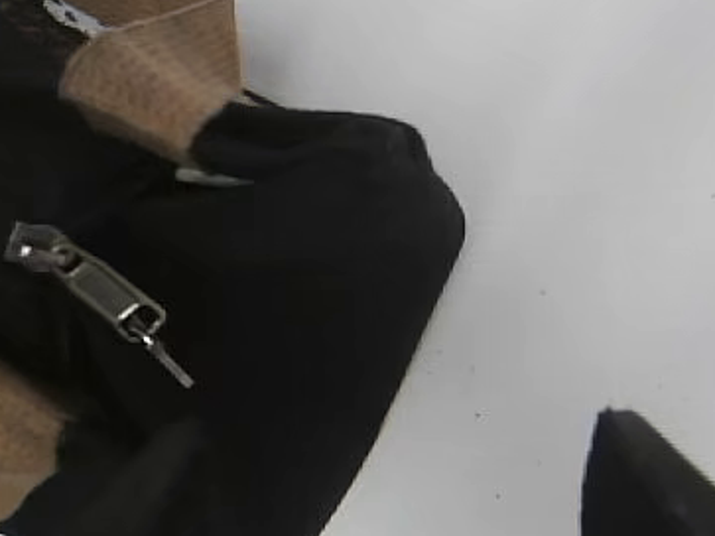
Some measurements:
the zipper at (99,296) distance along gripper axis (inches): 2.2
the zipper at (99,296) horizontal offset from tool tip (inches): 2.1 left
